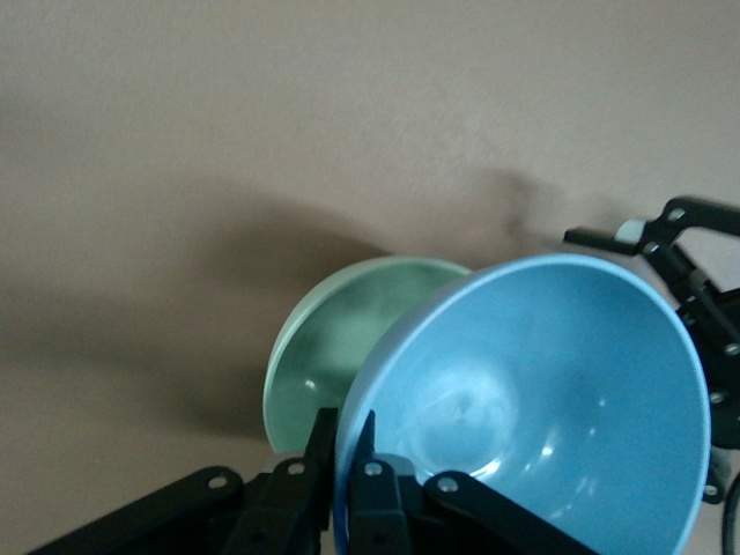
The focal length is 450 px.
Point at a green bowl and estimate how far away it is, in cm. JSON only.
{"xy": [338, 323], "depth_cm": 23.8}
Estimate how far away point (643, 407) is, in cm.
17.6
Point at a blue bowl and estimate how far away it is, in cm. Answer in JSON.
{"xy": [546, 378], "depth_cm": 19.4}
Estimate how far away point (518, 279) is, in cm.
16.5
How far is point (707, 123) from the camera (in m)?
0.31
